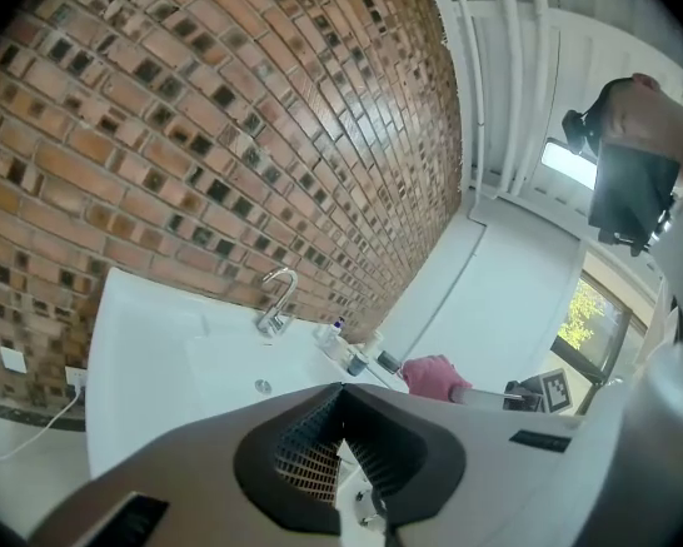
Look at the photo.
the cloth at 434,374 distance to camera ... 228 millimeters
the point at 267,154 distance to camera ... 446 millimeters
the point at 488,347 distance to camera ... 1375 millimeters
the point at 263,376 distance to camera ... 509 millimeters
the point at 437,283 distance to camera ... 1750 millimeters
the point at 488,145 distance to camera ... 1436 millimeters
